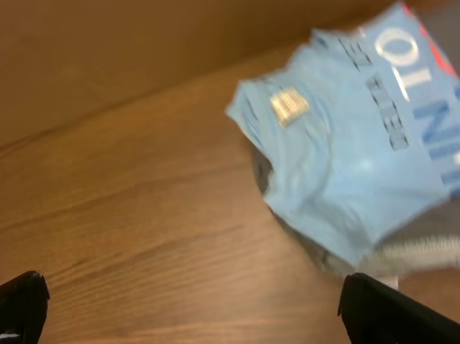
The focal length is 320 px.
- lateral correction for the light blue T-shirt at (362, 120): right
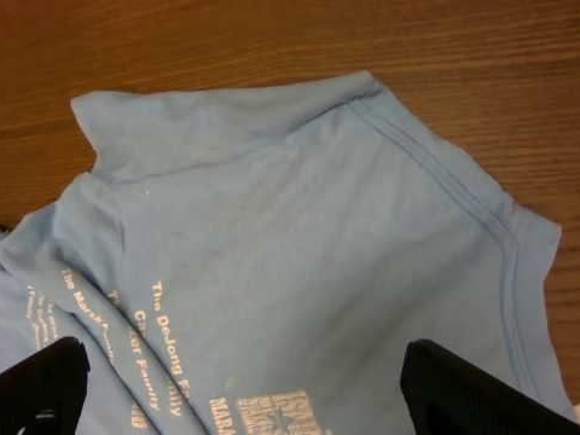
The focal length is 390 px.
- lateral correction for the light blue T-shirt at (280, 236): right
